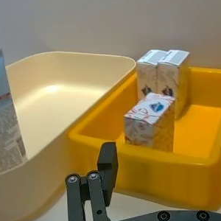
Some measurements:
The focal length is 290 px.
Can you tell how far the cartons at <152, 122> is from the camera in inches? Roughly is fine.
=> 12 inches
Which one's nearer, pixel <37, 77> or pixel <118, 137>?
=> Pixel <118, 137>
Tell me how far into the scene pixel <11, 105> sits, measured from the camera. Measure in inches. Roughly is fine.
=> 14 inches
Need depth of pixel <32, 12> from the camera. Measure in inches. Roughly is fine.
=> 24 inches
